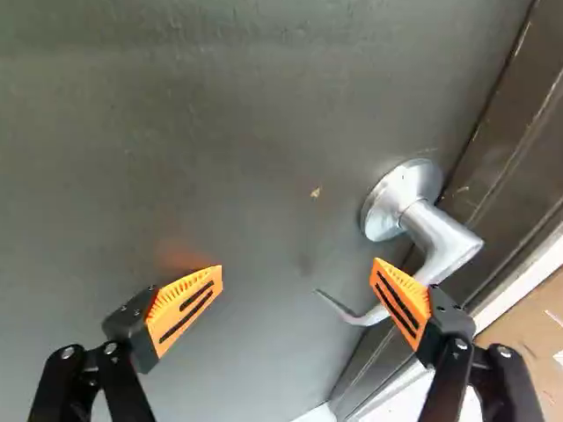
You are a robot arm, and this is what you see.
Q: depth from camera for the spot at x=173, y=145
A: About 4.0 inches.
Q: How far are the spot at x=390, y=63 and the spot at x=447, y=39 from each other?
A: About 1.7 inches.
Q: Is the spot at x=140, y=203 at less than 8 inches from the camera?
A: Yes.
Q: Looking at this photo, what's the depth of the spot at x=317, y=338?
A: About 13.3 inches.
Q: Depth estimate for the spot at x=145, y=224, please.
A: About 4.5 inches.
Q: What is the distance between the spot at x=140, y=203 and the spot at x=317, y=338, measured point to point?
A: About 13.0 inches.
